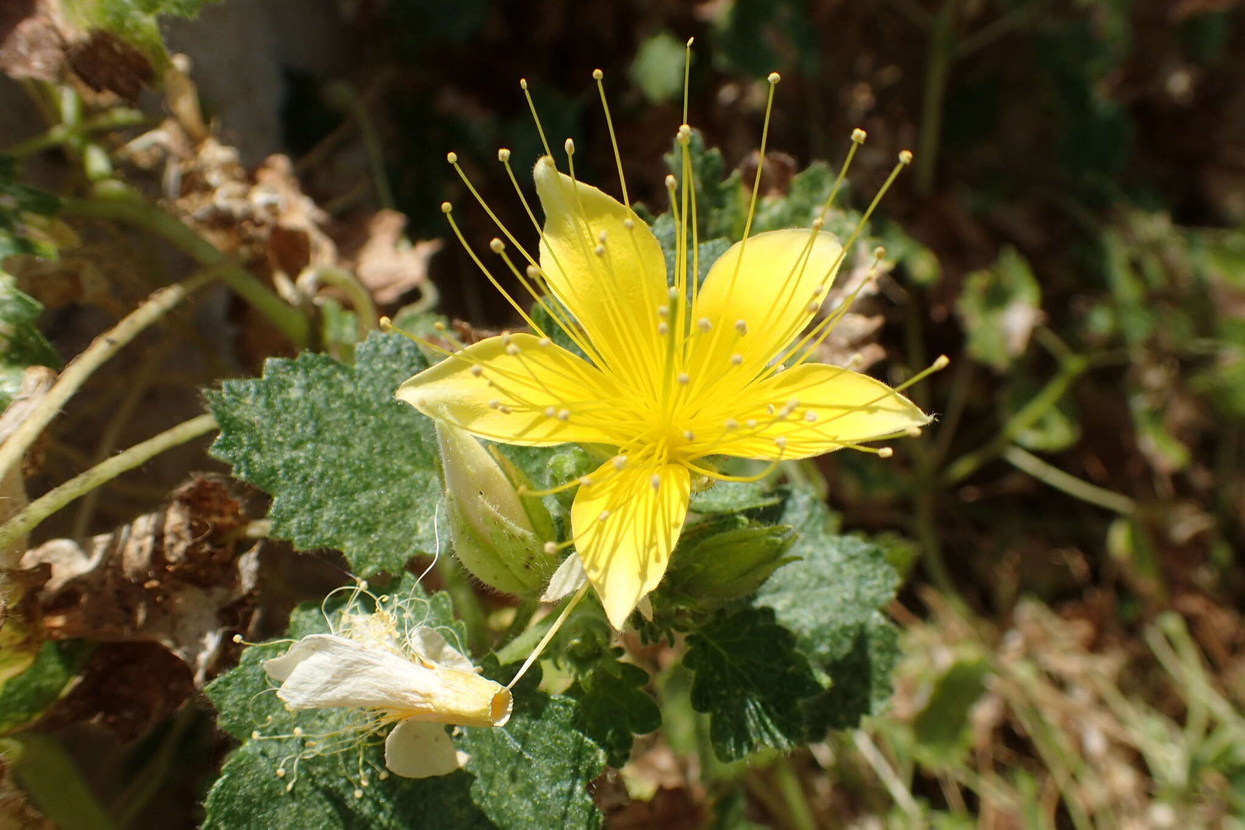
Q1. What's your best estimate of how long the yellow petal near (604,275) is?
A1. About 2.5 cm

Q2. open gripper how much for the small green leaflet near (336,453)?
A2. About 2.6 cm

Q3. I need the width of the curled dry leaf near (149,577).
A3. About 1.9 cm

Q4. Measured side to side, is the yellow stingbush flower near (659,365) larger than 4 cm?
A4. Yep

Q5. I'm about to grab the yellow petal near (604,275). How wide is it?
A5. About 1.1 cm

